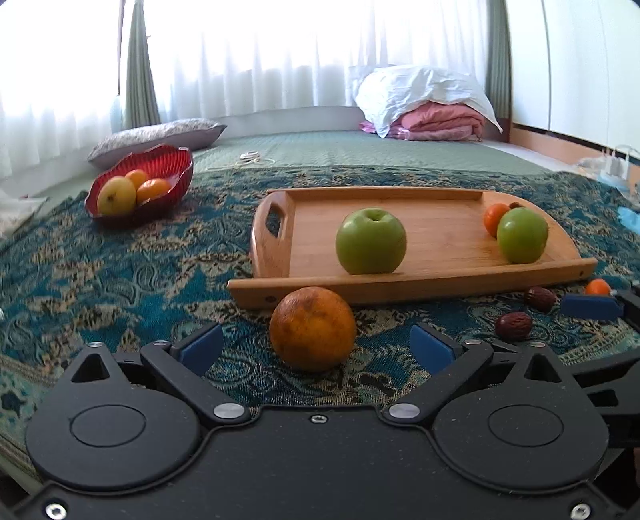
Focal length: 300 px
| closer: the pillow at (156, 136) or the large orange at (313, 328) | the large orange |
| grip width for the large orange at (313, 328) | 0.050 m |
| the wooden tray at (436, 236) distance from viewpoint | 0.322 m |
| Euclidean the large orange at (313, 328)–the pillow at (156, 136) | 1.333 m |
